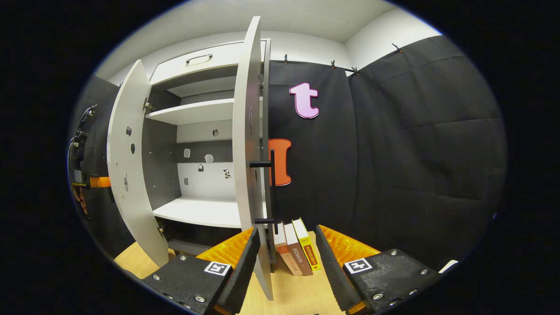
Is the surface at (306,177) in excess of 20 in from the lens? Yes.
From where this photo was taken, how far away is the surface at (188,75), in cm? 36.6
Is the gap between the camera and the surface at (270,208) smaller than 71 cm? Yes.
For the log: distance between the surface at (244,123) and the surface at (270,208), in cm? 33.4
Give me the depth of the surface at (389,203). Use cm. 65.1
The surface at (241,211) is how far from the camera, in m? 0.167
